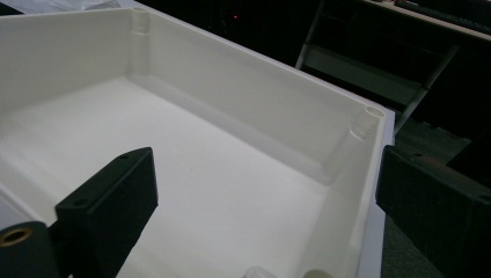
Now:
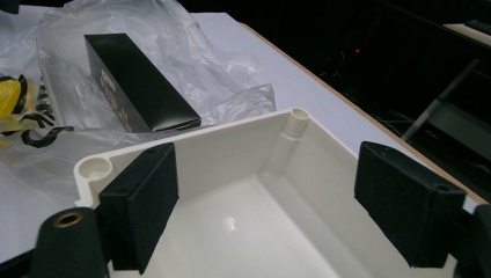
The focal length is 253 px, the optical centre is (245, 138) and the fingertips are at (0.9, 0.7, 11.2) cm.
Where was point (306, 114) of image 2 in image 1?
[145, 9]
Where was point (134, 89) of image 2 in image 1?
out of view
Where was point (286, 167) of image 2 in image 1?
[149, 64]
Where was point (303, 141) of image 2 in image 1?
[154, 35]
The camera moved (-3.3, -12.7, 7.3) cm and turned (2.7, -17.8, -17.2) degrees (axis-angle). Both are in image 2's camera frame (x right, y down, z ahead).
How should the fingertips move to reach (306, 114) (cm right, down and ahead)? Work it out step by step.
In image 1: (145, 9)
Lens distortion: small
With the camera's turn undone = (145, 9) rotated by (-2.7, 17.8, 17.2) degrees = (266, 18)
Parallax in y = 18 − 114 = -96 px
Pixels from centre = 18 − 138 = -120 px
Depth = (focal length × move down − pixels from centre × move ahead) / parallax = (253 × (-12.7) − (-120) × 7.3) / (-96) = (-3213.1 − (-876)) / (-96) = -2337.1 / (-96) = 24.3 cm
Right of the camera = (x − centre x) × depth / focal length = (306 − 245) × 24.3 / 253 = 5.9 cm
Down from the camera = (y − centre y) × depth / focal length = (114 − 138) × 24.3 / 253 = -2.3 cm
From the fingertips = (right, down, depth) − fingertips = (5.9, -2.3, 24.3) − (0.9, 0.7, 11.2) = (5.0, -3.0, 13.1) cm
If I closed now, would that point be between the fingertips? no
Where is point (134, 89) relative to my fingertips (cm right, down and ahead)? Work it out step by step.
In image 1: out of view, so can't triangulate
Depth ≈ 24.0 cm
Right of the camera = (x − centre x) × depth / focal length = (134 − 245) × 24.0 / 253 = -10.5 cm
Down from the camera = (y − centre y) × depth / focal length = (89 − 138) × 24.0 / 253 = -4.6 cm
From the fingertips = (right, down, depth) − fingertips = (-10.5, -4.6, 24.0) − (0.9, 0.7, 11.2) = (-11.4, -5.3, 12.8) cm
If I closed now, would that point be between the fingertips? no
